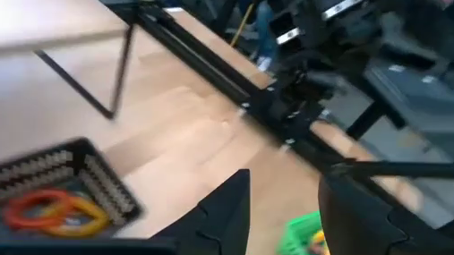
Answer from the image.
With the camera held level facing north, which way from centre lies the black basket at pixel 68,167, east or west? west
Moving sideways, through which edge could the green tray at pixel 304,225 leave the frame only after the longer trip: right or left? left
